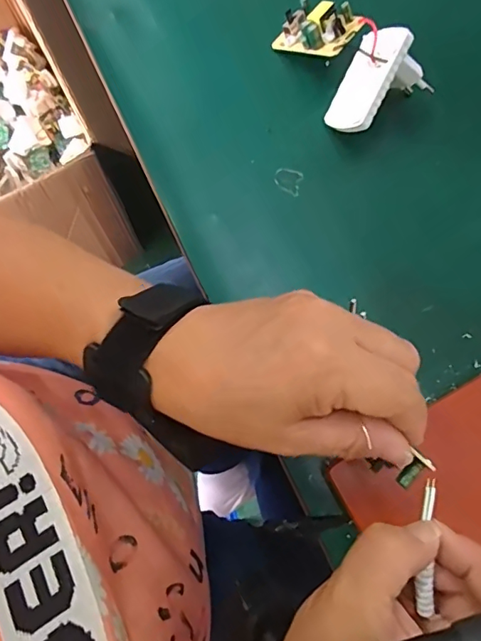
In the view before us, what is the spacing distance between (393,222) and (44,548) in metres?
0.26

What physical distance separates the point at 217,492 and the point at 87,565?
0.56 m

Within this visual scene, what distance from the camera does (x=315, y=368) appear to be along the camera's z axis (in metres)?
0.17

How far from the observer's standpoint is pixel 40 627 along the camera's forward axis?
0.17 metres

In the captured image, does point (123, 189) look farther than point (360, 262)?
Yes

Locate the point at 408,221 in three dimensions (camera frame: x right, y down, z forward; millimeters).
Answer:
(107, -63, 311)

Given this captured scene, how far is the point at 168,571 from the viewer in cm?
27.5

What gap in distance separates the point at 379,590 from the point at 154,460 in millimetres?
175

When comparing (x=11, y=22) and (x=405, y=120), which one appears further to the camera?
(x=11, y=22)

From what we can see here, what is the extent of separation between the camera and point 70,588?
0.18 meters

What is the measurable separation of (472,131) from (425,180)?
0.153 feet

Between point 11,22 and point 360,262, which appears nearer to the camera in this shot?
point 360,262

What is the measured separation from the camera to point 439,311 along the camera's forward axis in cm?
29.3

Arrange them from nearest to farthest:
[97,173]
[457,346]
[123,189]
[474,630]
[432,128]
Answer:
[474,630] < [457,346] < [432,128] < [97,173] < [123,189]

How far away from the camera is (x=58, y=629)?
0.571 ft

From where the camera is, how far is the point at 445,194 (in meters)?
0.31

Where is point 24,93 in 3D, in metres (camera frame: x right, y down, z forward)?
(-0.405, -0.427, 0.914)

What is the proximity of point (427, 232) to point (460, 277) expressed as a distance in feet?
0.11

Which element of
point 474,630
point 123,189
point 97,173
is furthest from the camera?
point 123,189

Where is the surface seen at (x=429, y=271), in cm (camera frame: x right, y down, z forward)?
(11.7, -3.1, 30.1)

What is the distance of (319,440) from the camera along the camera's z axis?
187 mm

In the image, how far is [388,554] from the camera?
0.592 ft
